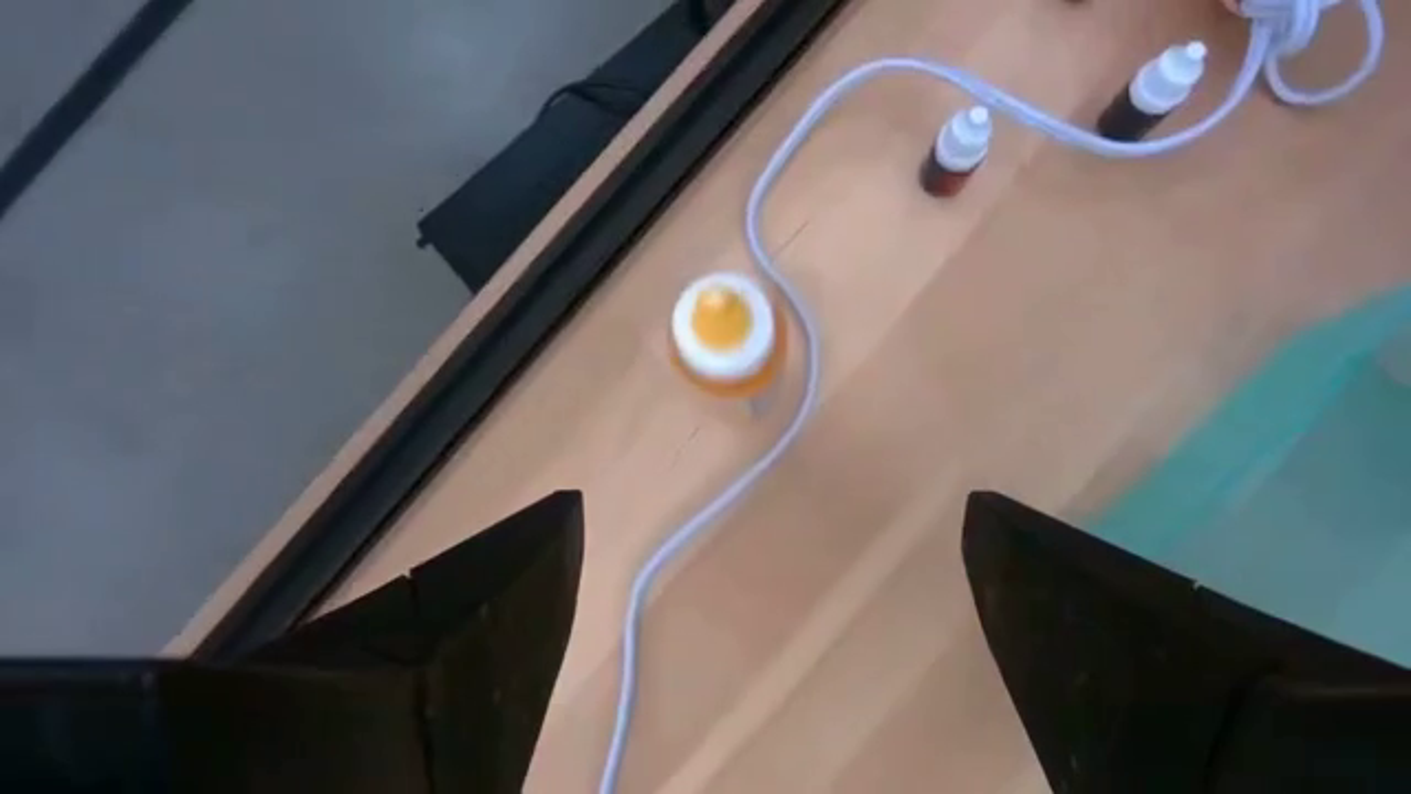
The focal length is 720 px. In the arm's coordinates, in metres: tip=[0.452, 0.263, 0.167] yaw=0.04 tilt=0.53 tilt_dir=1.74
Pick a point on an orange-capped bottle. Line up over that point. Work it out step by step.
Orange-capped bottle: pixel (724, 331)
Where the gripper would land: (774, 531)
Error right in the image ~ -0.012 m
Error up in the image ~ 0.049 m
Image right, in the arm's axes = (cos(yaw), sin(yaw)) = (cos(0.04), sin(0.04)) = (0.999, 0.040)
Image up, in the arm's axes = (-sin(yaw), cos(yaw)) = (-0.040, 0.999)
Move = error right * image right + error up * image up = -0.012 * (0.999, 0.040) + 0.049 * (-0.040, 0.999) = (-0.014, 0.048) m
Goal = tip + move = (0.452, 0.263) + (-0.014, 0.048) = (0.438, 0.311) m
Distance to move = sqrt((-0.014)**2 + 0.048**2) = 0.050 m
Lined up already (within 0.02 m)? 0.050 >= 0.02, so no
